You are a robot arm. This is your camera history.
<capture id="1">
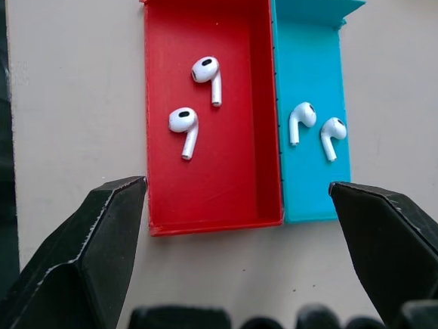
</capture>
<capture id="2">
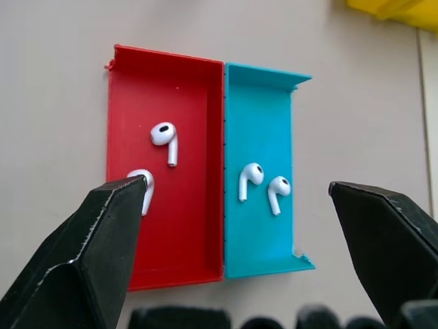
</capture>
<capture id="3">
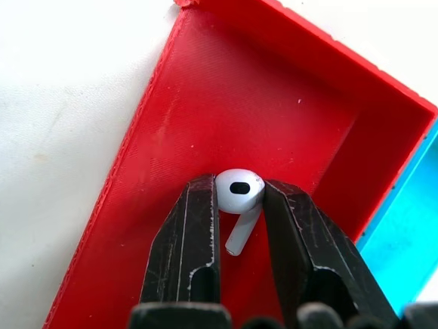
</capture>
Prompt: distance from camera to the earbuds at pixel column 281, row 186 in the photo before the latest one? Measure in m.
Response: Approx. 0.230 m.

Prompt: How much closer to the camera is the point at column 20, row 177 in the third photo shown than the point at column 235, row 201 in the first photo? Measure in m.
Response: 0.093 m.

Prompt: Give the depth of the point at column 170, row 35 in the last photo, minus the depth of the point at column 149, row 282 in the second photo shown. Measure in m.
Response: -0.092 m.

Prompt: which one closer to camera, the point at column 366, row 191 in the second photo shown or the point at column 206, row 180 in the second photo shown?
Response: The point at column 366, row 191 in the second photo shown.

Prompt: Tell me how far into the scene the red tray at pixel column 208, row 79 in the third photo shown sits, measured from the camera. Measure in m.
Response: Approx. 0.095 m.

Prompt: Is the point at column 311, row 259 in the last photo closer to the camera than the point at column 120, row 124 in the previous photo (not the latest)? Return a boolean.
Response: True

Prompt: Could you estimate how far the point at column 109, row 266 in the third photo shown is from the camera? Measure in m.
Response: Approx. 0.104 m.

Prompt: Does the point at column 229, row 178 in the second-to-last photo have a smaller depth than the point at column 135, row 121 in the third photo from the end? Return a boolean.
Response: False

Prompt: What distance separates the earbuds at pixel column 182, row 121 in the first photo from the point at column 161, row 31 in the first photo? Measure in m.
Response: Approx. 0.062 m.

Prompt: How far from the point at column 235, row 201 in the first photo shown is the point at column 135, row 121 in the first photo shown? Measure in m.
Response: Approx. 0.078 m.

